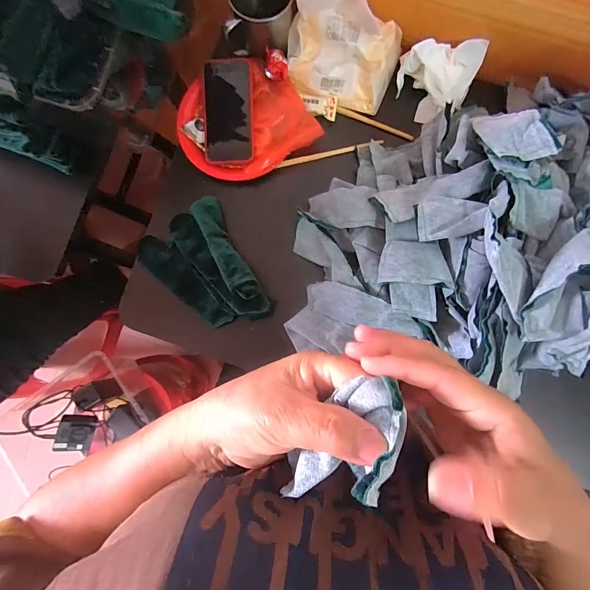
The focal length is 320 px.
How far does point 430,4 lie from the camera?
45.9 cm

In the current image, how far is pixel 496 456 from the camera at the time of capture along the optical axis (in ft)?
0.542

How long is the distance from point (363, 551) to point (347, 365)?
0.103 m

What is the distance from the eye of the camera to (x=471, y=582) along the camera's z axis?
0.532ft

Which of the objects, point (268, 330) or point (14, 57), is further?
point (268, 330)

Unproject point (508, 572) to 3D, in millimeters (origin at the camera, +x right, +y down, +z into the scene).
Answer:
(113, 147, 168)

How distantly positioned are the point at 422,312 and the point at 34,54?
46.7 cm

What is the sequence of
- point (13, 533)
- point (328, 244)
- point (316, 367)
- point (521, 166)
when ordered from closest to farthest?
point (316, 367) < point (13, 533) < point (521, 166) < point (328, 244)

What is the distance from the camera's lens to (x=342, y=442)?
15.9 cm

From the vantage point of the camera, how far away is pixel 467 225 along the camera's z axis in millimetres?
326

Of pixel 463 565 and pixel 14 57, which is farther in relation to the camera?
pixel 14 57

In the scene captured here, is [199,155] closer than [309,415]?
No

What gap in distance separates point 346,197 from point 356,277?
3.89 inches

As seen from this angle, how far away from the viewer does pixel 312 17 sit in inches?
15.95

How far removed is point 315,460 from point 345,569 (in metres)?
0.055

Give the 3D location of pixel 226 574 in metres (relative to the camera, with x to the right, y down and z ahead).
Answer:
(-0.032, 0.133, 0.154)

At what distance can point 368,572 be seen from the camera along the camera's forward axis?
0.558 ft

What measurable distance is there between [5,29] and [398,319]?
0.476 m

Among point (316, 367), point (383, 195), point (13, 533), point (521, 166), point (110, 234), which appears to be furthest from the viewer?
point (110, 234)

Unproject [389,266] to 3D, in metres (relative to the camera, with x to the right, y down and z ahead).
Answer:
(0.107, -0.032, 0.363)

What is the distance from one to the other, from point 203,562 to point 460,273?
339 millimetres

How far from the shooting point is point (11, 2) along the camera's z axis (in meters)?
0.276

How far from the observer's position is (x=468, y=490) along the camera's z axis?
141 mm
